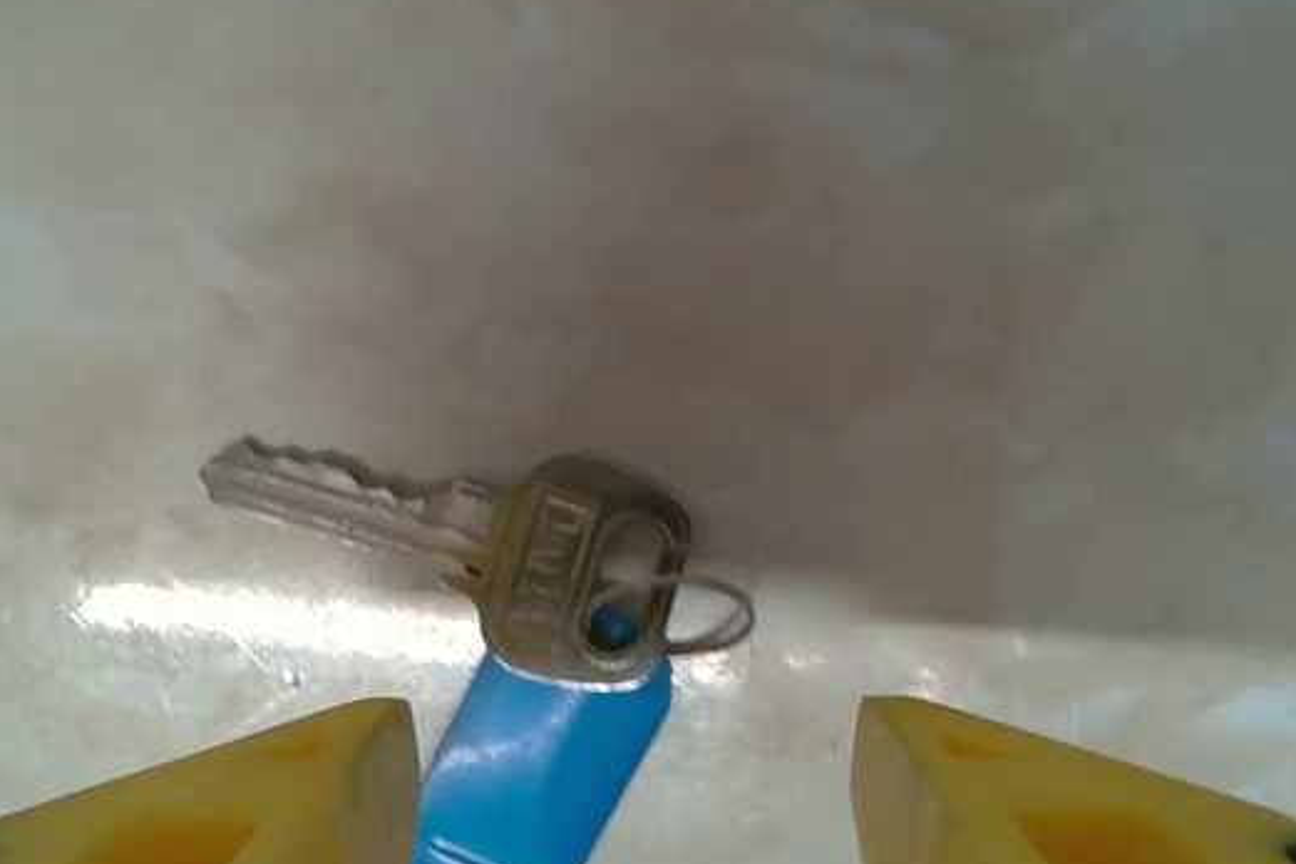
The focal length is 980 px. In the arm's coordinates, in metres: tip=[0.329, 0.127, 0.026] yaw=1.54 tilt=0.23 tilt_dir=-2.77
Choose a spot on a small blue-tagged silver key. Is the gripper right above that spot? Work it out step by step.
Small blue-tagged silver key: pixel (577, 564)
Going straight down, the gripper lands at: (647, 670)
Error right in the image ≈ -0.007 m
Error up in the image ≈ 0.012 m
Image right, in the arm's axes = (cos(yaw), sin(yaw)) = (cos(1.54), sin(1.54)) = (0.031, 1.000)
Image up, in the arm's axes = (-sin(yaw), cos(yaw)) = (-1.000, 0.031)
Move = error right × image right + error up × image up = -0.007 × (0.031, 1.000) + 0.012 × (-1.000, 0.031) = (-0.012, -0.007) m
Target = tip + move = (0.329, 0.127) + (-0.012, -0.007) = (0.317, 0.120) m
Distance to move = √((-0.012)² + (-0.007)²) = 0.014 m
Lined up (within 0.02 m)? 0.014 < 0.02, so yes
